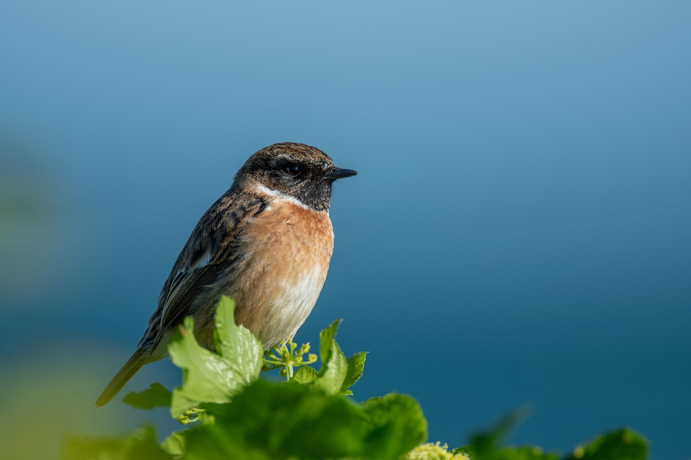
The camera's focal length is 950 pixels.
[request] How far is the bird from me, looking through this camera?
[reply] about 11.9 inches
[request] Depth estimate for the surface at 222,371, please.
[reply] about 6.5 inches
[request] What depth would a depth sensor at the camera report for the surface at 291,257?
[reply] about 11.9 inches
